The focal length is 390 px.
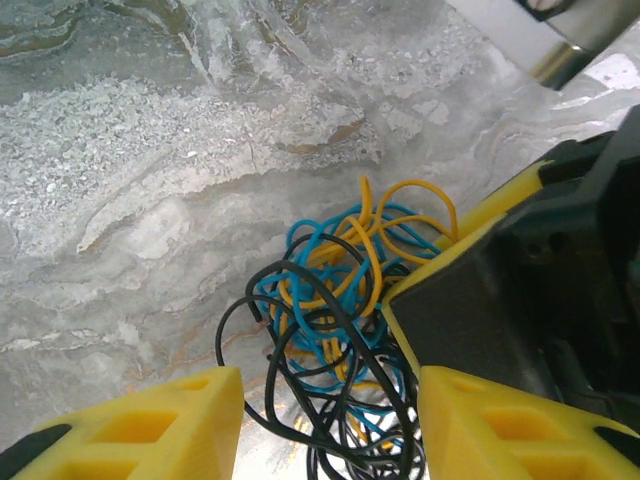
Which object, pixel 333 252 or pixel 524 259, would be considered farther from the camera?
pixel 333 252

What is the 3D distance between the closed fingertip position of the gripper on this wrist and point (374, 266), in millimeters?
47

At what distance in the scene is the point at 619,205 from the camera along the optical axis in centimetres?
7.7

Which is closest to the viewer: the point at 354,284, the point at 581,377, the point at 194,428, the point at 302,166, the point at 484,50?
the point at 194,428

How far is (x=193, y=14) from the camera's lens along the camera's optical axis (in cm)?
15.3

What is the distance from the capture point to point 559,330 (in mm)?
85

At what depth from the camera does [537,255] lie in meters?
0.080

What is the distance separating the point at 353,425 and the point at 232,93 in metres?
0.132

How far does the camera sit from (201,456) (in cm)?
6.7

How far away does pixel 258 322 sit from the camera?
0.144 meters

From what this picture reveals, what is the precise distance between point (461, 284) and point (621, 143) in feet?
0.162

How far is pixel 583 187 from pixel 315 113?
10.7 cm

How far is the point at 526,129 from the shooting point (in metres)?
0.184

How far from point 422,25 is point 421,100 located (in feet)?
0.119

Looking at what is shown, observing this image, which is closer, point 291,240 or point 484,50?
point 291,240

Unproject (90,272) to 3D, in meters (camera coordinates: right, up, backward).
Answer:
(-0.081, -0.011, -0.134)

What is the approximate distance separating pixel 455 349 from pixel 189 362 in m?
0.091

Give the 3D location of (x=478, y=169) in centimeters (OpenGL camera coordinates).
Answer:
(6.9, 3.2, -17.5)

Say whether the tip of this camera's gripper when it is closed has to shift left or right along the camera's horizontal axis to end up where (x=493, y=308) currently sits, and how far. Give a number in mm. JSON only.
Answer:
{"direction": "right", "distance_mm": 36}

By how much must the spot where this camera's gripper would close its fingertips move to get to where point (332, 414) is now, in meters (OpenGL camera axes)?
(0.001, -0.023, -0.038)

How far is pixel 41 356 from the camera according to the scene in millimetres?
128

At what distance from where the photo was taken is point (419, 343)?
0.358 feet

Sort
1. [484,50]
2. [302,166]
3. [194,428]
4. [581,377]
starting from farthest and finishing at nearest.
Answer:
[484,50] → [302,166] → [581,377] → [194,428]

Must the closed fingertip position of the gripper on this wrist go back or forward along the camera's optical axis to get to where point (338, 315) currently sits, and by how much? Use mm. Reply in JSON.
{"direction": "forward", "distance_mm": 22}

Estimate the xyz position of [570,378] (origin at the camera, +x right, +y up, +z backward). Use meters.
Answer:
(0.055, -0.031, -0.087)

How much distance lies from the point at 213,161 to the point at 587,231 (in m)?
0.122

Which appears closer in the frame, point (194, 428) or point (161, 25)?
point (194, 428)
